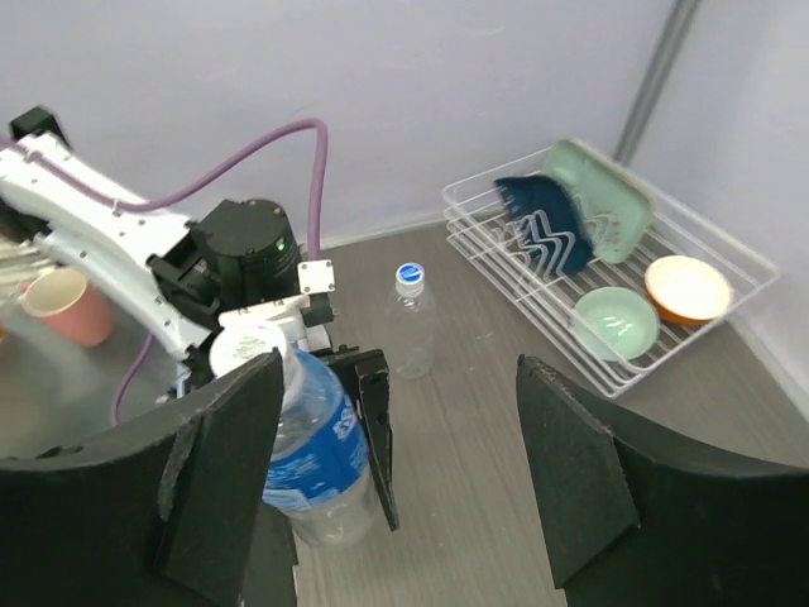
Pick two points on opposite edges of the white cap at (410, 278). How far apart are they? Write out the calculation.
True size ≈ 3.7 cm
Edge pixels: (410, 263), (410, 296)
Size in pixels = 296 - 263 = 33 px
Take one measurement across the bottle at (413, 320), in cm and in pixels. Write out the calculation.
True size ≈ 6.2 cm
Edge pixels: (385, 320), (436, 321)
Size in pixels = √((436 - 385)² + (321 - 320)²) = 51 px
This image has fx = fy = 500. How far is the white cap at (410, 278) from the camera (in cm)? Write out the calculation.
Distance from the camera = focal length × true size / size in pixels = 500 × 3.7 / 33 = 56.1 cm
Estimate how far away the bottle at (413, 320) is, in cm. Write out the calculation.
Distance from the camera = focal length × true size / size in pixels = 500 × 6.2 / 51 = 60.8 cm
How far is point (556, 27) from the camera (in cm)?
73.0
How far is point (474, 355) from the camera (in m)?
0.735
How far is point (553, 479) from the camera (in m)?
0.111
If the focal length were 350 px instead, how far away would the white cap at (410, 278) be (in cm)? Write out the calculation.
Distance from the camera = focal length × true size / size in pixels = 350 × 3.7 / 33 = 39.2 cm
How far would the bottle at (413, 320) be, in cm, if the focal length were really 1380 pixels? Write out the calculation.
Distance from the camera = focal length × true size / size in pixels = 1380 × 6.2 / 51 = 167.8 cm
